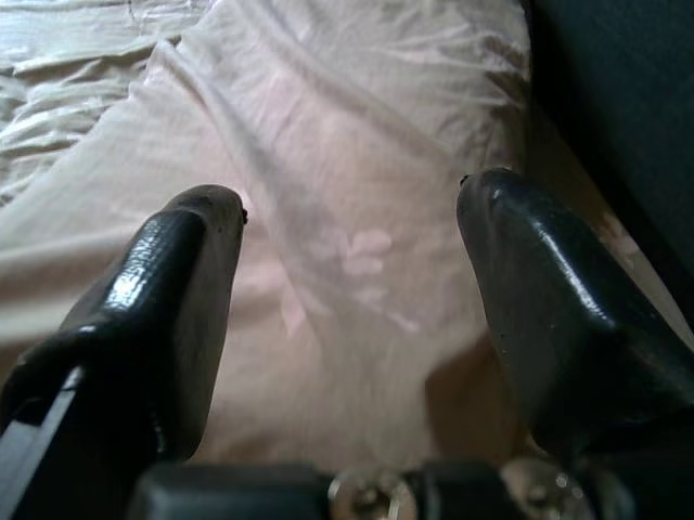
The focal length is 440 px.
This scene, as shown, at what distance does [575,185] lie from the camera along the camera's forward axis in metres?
0.43

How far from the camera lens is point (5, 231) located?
0.27m

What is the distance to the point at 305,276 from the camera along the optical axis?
0.22m

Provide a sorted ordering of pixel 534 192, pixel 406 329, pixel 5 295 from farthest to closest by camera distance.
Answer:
1. pixel 5 295
2. pixel 406 329
3. pixel 534 192

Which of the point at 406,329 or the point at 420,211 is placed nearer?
the point at 406,329

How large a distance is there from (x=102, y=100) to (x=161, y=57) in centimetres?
21.9

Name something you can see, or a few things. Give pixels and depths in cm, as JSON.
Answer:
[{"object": "pillow", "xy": [347, 195], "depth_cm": 25.2}]

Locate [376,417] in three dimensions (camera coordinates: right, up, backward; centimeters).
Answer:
(1.3, -6.3, -16.9)

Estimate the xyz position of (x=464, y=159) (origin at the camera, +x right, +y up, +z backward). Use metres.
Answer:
(0.073, 0.059, -0.263)

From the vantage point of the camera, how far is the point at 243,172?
28.2 cm

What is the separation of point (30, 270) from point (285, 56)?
26.2cm

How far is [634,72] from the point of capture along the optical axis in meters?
0.35

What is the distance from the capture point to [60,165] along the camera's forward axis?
12.78 inches

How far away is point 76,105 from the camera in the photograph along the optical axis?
0.57m

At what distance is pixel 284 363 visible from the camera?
19.0 centimetres

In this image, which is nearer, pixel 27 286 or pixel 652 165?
pixel 27 286

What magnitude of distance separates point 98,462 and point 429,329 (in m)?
0.15

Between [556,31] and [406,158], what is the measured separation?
0.31m
